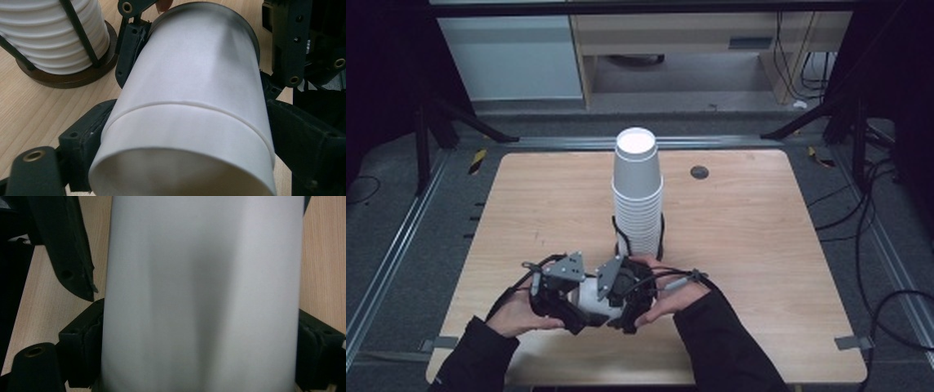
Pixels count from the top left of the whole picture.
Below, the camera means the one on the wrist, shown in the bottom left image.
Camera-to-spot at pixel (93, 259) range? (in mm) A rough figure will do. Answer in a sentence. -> It's about 159 millimeters away.
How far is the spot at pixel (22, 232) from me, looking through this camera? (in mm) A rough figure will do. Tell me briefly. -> Somewhere near 300 millimeters.
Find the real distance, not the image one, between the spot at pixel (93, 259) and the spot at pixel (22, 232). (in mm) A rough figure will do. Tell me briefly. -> Looks like 243 millimeters.
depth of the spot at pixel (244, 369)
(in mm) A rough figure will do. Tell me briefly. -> About 55 millimeters.
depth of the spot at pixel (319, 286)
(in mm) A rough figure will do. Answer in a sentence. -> The depth is 192 millimeters.
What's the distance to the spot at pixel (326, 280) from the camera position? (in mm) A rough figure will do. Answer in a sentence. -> The camera is 196 millimeters from the spot at pixel (326, 280).
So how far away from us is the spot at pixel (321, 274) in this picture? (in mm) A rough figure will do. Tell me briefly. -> Close to 197 millimeters.
